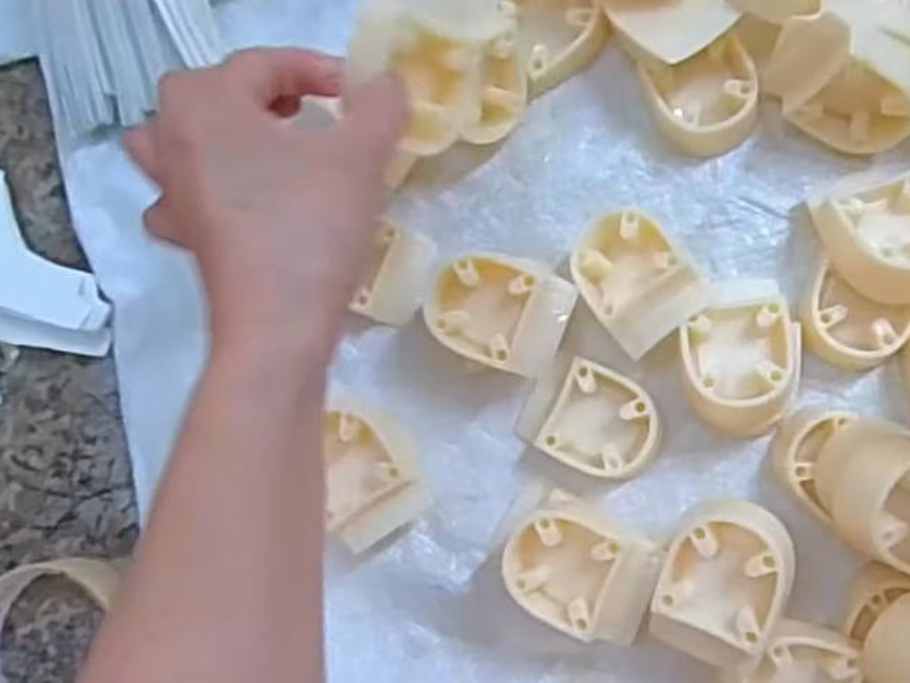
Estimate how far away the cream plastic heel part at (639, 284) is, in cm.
39.4
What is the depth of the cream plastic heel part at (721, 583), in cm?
34.4
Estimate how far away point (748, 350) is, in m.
0.364
